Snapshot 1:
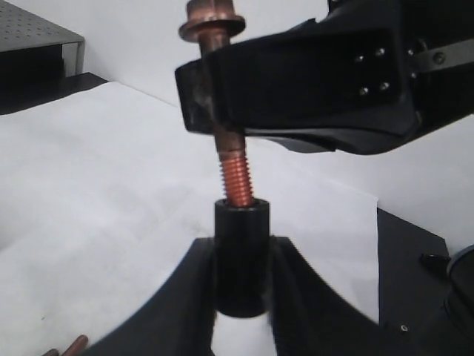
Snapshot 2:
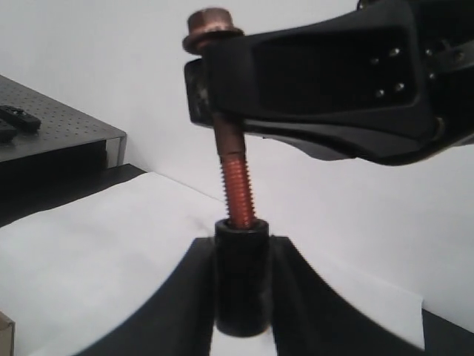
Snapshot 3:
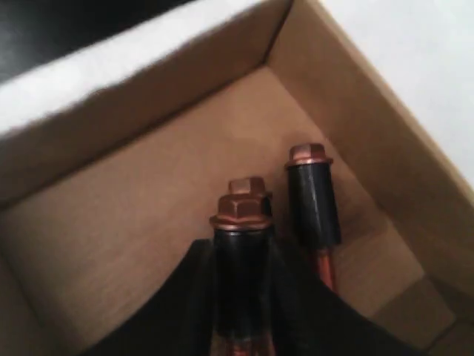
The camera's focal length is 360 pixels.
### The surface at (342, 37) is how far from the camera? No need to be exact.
About 0.14 metres.

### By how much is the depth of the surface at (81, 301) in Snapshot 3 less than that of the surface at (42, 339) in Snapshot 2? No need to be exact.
0.23 metres.

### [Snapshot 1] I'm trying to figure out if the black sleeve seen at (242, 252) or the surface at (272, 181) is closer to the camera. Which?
The black sleeve seen at (242, 252).

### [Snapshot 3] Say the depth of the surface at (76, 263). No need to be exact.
About 0.15 metres.

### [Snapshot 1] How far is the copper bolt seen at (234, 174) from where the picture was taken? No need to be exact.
About 0.11 metres.

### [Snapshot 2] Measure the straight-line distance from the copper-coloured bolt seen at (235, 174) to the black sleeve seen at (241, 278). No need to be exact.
About 0.03 metres.

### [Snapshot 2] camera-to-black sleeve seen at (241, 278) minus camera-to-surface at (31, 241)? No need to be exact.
About -0.40 metres.

